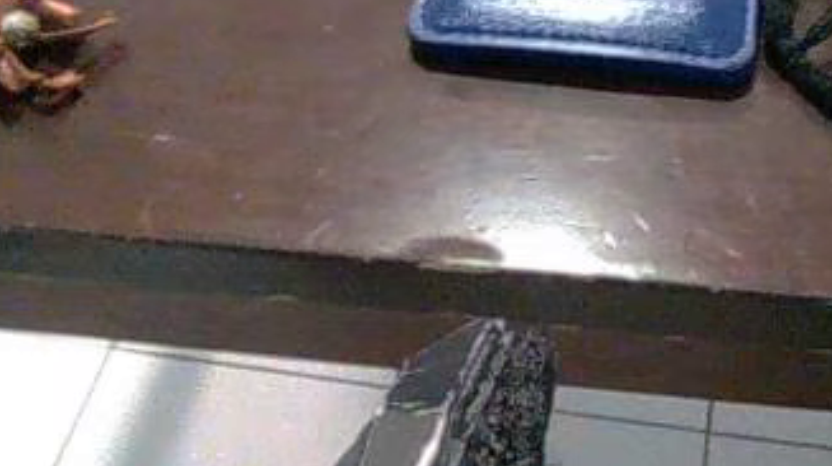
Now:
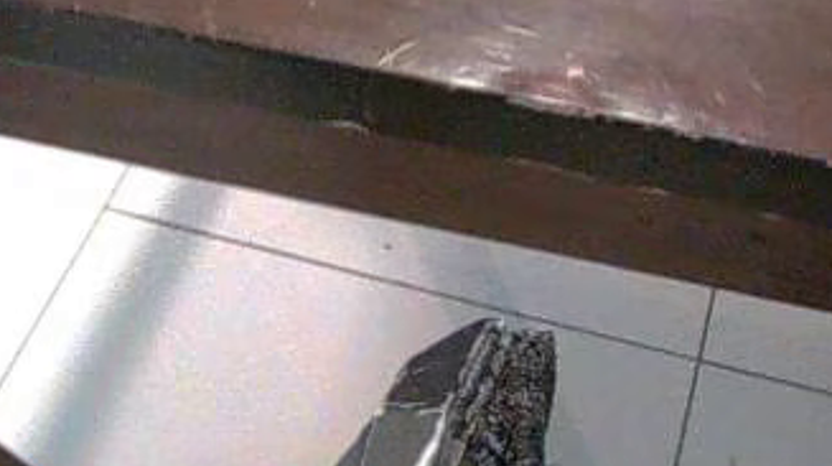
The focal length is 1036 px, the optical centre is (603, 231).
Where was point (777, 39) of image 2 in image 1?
[661, 177]
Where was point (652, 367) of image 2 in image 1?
[663, 444]
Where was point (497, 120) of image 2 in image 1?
[413, 283]
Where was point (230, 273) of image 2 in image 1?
[239, 398]
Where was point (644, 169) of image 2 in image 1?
[553, 310]
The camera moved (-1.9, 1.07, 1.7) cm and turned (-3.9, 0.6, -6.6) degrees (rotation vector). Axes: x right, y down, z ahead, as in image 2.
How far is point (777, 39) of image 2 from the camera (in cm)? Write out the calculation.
Match in image 1: (661, 177)
Lens distortion: small
With the camera's turn undone = (661, 177) rotated by (3.9, -0.6, 6.6) degrees = (660, 113)
Disparity in x = 660 - 777 = -117 px
Pixels from centre = 660 - 603 = 57 px
Depth = (focal length · move right - pixels from centre · move ahead) / disparity = (1036 · (-1.9) - 57 · 1.7) / (-117) = (-1968.4 - 96.9) / (-117) = -2065.3 / (-117) = 17.7 cm
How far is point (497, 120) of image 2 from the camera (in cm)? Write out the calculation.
Match in image 1: (413, 283)
Lens distortion: small
With the camera's turn undone = (413, 283) rotated by (3.9, -0.6, 6.6) degrees = (401, 190)
Disparity in x = 401 - 497 = -96 px
Pixels from centre = 401 - 603 = -202 px
Depth = (focal length · move right - pixels from centre · move ahead) / disparity = (1036 · (-1.9) - (-202) · 1.7) / (-96) = (-1968.4 - (-343.4)) / (-96) = -1625 / (-96) = 16.9 cm
